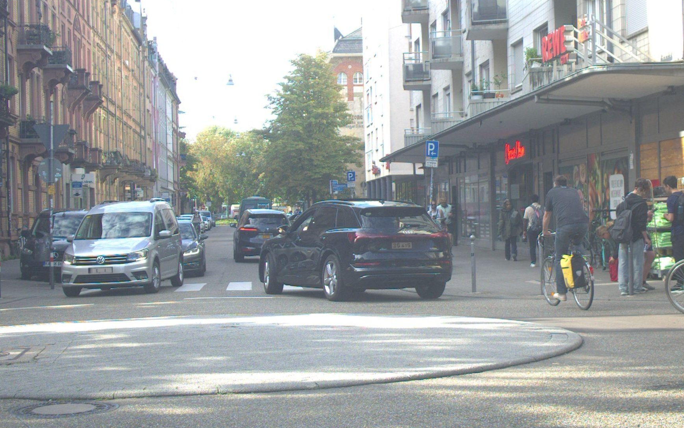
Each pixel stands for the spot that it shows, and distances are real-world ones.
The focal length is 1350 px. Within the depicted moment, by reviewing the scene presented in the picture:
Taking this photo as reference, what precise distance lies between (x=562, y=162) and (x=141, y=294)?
13.9m

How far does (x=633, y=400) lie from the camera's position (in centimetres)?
973

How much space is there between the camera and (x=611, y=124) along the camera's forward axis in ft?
97.4

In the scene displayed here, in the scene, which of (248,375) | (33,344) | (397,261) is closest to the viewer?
(248,375)

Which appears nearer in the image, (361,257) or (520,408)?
(520,408)

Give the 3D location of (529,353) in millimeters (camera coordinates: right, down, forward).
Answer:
(1695, 1255, 12220)

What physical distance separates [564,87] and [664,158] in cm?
243

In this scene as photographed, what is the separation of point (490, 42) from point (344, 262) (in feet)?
73.6

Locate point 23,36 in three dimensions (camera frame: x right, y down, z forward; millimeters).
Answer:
(-11837, -6509, 50072)

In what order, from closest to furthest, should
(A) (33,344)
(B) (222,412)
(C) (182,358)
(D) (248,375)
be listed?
(B) (222,412) → (D) (248,375) → (C) (182,358) → (A) (33,344)

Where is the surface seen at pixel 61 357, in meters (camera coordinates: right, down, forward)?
(-2.62, 1.32, 12.59)

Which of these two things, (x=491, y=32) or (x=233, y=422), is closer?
(x=233, y=422)

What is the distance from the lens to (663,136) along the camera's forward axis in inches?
1015

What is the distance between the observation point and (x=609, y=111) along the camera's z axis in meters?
29.8

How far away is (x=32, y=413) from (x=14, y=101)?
3350cm

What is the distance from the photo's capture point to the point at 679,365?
11.7 metres

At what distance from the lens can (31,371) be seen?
11.5 m

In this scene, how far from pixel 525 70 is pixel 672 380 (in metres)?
27.0

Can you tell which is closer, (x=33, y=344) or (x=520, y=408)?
(x=520, y=408)

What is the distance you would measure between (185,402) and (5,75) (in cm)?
3808

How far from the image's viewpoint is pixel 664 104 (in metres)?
25.9

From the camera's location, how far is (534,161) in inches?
1503

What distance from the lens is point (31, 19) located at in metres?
51.9
